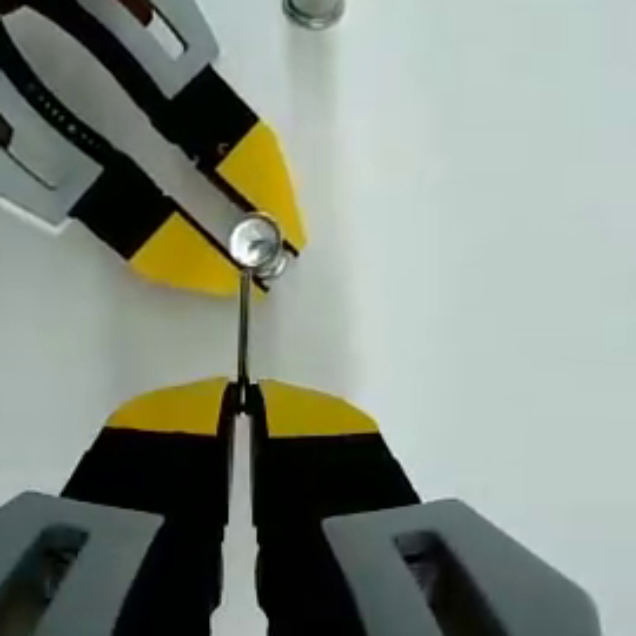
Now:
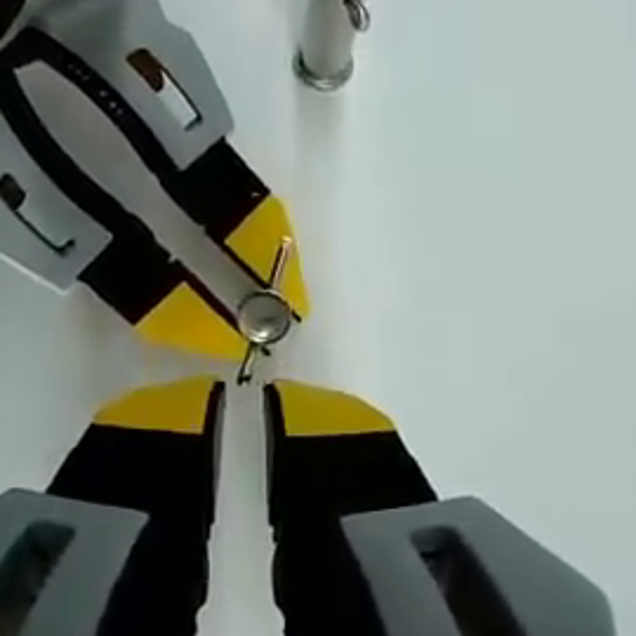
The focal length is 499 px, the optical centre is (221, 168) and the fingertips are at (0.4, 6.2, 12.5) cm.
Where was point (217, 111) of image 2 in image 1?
[202, 38]
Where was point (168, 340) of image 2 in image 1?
[163, 278]
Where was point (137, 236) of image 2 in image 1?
[127, 170]
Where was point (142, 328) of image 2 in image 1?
[136, 263]
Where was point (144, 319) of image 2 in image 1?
[138, 253]
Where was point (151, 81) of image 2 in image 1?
[139, 15]
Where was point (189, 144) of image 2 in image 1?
[176, 74]
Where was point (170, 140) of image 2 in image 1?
[158, 71]
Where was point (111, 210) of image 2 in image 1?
[100, 146]
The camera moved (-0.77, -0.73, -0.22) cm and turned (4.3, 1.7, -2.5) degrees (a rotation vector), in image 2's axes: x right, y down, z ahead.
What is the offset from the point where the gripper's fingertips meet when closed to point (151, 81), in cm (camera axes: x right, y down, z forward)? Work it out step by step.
In image 1: (139, 15)
Lens distortion: small
With the camera's turn undone = (139, 15) rotated by (-4.3, -1.7, 2.5) degrees = (131, 51)
Disparity in y = 51 - 81 = -30 px
Pixels from centre = 51 - 168 = -117 px
Depth = (focal length * move down - pixels from centre * move ahead) / disparity = (499 * (-0.73) - (-117) * (-0.22)) / (-30) = (-364.27 - 25.74) / (-30) = -390.01 / (-30) = 13.0 cm
Right of the camera = (x - centre x) * depth / focal length = (151 - 221) * 13.0 / 499 = -1.8 cm
Down from the camera = (y - centre y) * depth / focal length = (81 - 168) * 13.0 / 499 = -2.3 cm
Offset = (right, down, depth) - fingertips = (-1.8, -2.3, 13.0) - (0.4, 6.2, 12.5) = (-2.2, -8.5, 0.5) cm
Is that point where the fingertips would close? no
